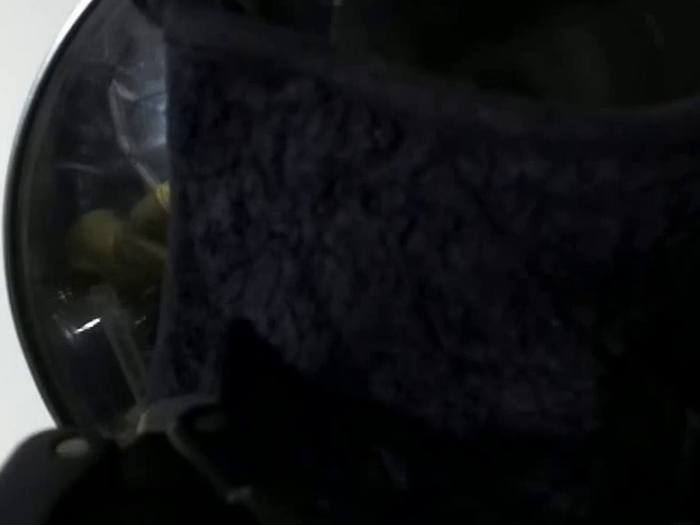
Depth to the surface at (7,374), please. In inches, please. 13.7
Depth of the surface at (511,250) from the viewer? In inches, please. 6.1
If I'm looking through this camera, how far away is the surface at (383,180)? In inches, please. 6.0
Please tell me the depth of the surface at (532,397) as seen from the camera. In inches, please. 6.3
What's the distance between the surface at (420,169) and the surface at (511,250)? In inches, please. 0.9
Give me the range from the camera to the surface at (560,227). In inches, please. 6.1
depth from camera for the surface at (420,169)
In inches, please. 6.0
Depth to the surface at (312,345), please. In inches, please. 6.2
